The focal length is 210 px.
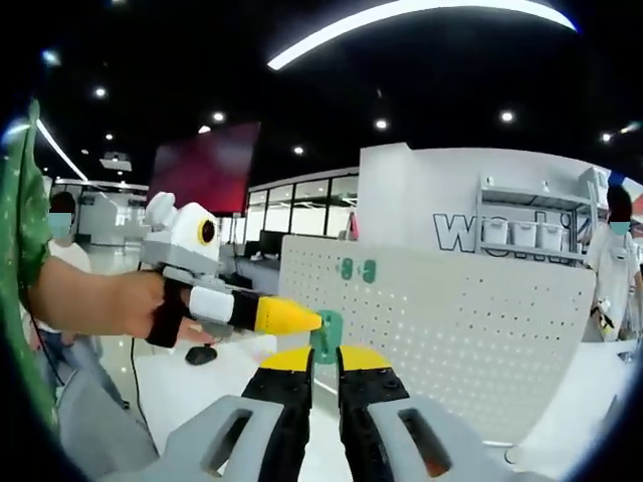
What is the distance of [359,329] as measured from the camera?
40.7 centimetres

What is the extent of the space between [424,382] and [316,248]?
368 mm

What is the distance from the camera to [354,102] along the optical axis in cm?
239.4

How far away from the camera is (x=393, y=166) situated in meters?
2.649

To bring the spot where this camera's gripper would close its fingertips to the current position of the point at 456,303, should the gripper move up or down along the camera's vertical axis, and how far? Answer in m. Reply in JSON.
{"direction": "down", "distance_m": 0.034}

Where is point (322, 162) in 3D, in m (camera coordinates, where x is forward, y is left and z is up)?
(4.214, 0.056, 1.820)

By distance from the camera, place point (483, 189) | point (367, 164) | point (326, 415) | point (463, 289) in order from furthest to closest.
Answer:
point (367, 164), point (483, 189), point (326, 415), point (463, 289)

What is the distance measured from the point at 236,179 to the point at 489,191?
7.160 ft

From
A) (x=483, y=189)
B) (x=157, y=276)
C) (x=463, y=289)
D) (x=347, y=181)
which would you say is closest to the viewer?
(x=157, y=276)

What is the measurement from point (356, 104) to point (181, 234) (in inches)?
120.48

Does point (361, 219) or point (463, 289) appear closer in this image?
point (463, 289)

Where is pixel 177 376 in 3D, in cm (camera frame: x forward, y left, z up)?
(36.7, 37.2, -32.2)

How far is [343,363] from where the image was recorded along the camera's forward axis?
0.096 meters

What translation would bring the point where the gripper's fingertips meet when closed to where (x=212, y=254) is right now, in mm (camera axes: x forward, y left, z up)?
(65, 124, 49)

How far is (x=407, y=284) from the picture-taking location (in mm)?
348

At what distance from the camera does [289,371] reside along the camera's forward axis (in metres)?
0.081

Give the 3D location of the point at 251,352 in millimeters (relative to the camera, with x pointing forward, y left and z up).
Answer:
(583, 229, -327)

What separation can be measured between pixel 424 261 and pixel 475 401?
11.53 inches

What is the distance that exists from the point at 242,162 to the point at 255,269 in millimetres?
2044

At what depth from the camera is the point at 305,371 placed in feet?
0.267

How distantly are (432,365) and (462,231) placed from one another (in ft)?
8.117

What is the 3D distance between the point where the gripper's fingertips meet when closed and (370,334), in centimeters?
29.7

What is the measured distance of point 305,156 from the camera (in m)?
4.192

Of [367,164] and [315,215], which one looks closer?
[367,164]

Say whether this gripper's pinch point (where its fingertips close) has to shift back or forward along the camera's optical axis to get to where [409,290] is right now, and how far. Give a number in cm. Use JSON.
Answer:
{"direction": "forward", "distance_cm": 21.7}

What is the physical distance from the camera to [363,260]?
408mm

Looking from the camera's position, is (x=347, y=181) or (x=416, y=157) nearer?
(x=416, y=157)
